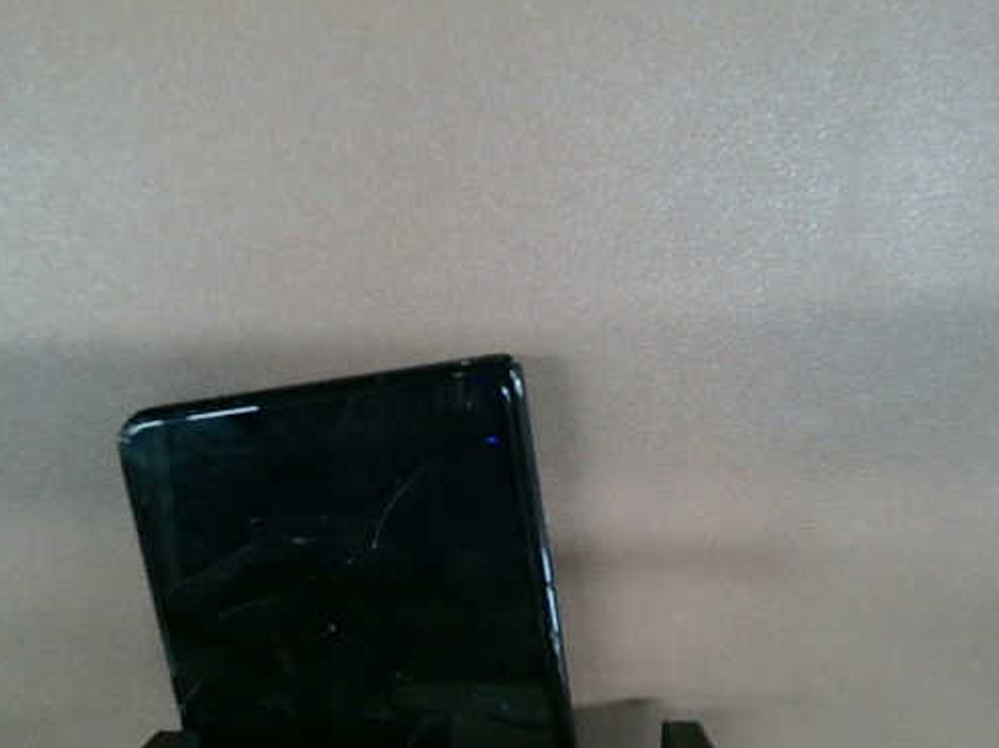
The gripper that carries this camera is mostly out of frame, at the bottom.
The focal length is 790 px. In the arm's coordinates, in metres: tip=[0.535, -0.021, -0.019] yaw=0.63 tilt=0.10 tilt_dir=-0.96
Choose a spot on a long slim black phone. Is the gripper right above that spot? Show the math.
Long slim black phone: pixel (338, 579)
Going straight down, the gripper lands at: (434, 739)
Offset right in the picture ~ -0.013 m
Offset up in the picture ~ 0.044 m
Picture right, in the arm's axes = (cos(yaw), sin(yaw)) = (cos(0.63), sin(0.63)) = (0.808, 0.589)
Picture up, in the arm's axes = (-sin(yaw), cos(yaw)) = (-0.589, 0.808)
Move = offset right * picture right + offset up * picture up = -0.013 * (0.808, 0.589) + 0.044 * (-0.589, 0.808) = (-0.036, 0.028) m
Target = tip + move = (0.535, -0.021) + (-0.036, 0.028) = (0.499, 0.007) m
Distance to move = sqrt((-0.036)**2 + 0.028**2) = 0.046 m
Lined up (within 0.02 m)? 0.046 >= 0.02, so no
